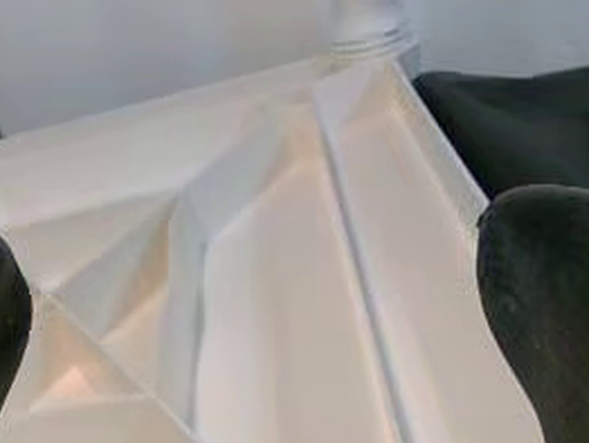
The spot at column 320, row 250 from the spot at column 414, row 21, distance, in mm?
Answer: Roughly 227 mm in a straight line.
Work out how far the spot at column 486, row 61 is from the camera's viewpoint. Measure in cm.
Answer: The camera is 56 cm from the spot at column 486, row 61.
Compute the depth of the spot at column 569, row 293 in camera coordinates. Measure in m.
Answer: Its depth is about 0.09 m.
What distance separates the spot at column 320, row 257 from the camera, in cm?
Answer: It's 39 cm away.
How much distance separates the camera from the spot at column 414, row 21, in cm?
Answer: Around 56 cm.
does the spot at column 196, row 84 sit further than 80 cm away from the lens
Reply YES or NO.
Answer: NO
